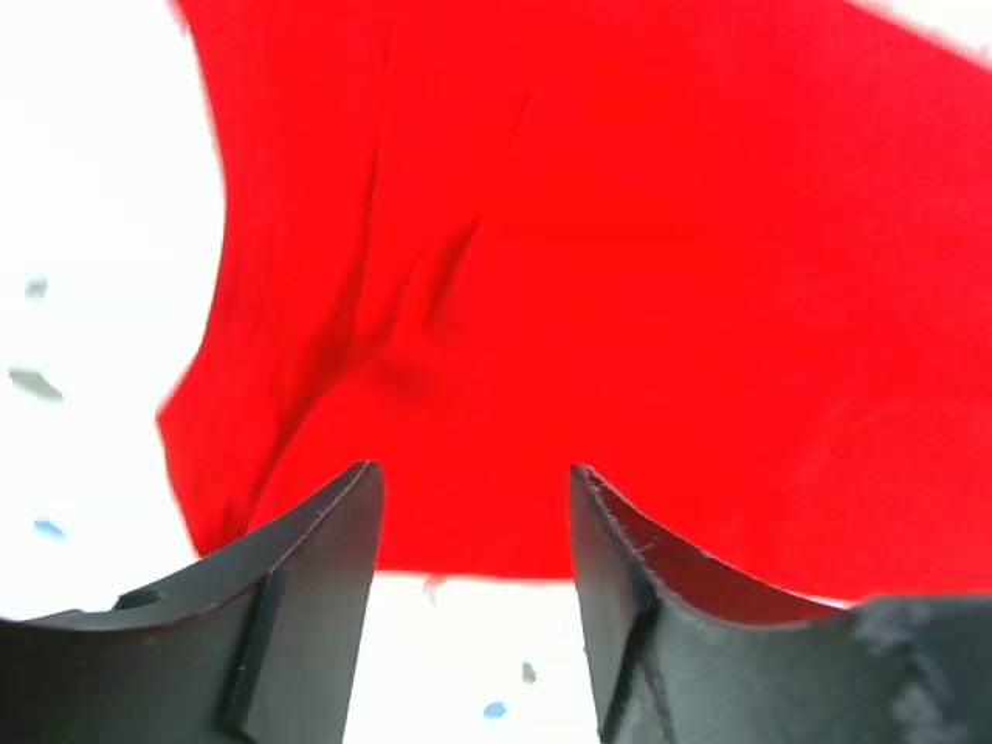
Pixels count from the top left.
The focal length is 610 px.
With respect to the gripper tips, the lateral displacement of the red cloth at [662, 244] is 6.6 centimeters to the right.
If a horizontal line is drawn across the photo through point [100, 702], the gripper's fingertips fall above it.
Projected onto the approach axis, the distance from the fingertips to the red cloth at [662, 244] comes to 10.3 centimeters.
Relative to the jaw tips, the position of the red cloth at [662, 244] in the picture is higher.
